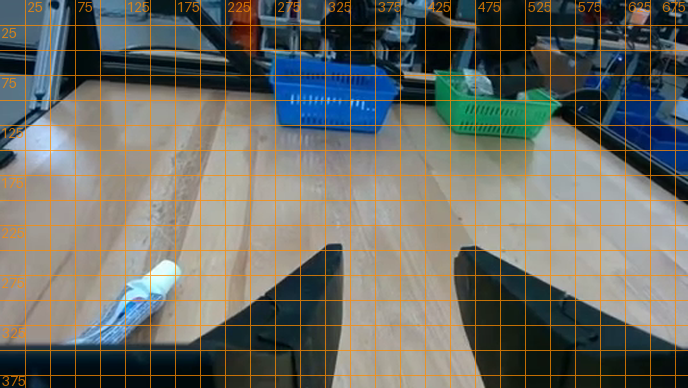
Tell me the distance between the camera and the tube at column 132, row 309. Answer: 23.1 cm
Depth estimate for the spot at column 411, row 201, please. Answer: 39.5 cm
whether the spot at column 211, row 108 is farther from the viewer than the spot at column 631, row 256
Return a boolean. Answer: true
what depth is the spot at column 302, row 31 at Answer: 207.3 cm
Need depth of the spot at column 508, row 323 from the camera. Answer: 7.7 cm
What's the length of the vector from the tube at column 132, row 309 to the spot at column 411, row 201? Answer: 24.8 cm
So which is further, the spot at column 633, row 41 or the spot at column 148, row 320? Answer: the spot at column 633, row 41
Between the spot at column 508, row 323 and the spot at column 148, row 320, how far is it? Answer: 22.9 cm
